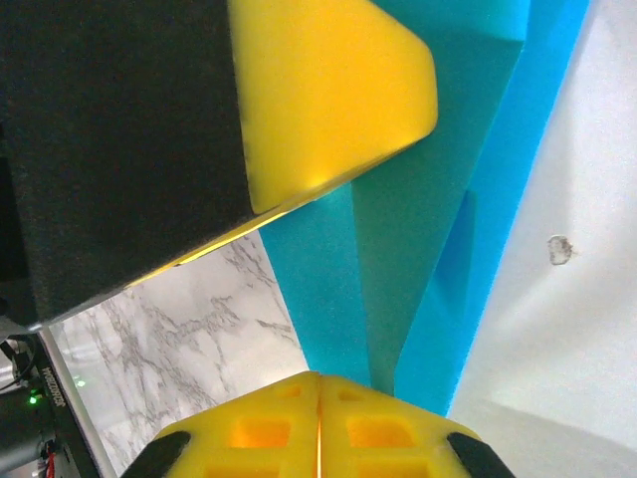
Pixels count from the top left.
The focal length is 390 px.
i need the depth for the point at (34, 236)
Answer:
About 5.0 cm from the camera.
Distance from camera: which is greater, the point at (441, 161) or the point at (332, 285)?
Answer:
The farther one is the point at (332, 285).
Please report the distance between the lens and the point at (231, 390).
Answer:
Estimated at 14.9 cm.
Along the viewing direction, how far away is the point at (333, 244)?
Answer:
Roughly 9.4 cm from the viewpoint.
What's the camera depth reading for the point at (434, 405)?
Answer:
Somewhere near 8.5 cm.
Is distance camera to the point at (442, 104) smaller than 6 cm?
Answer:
no
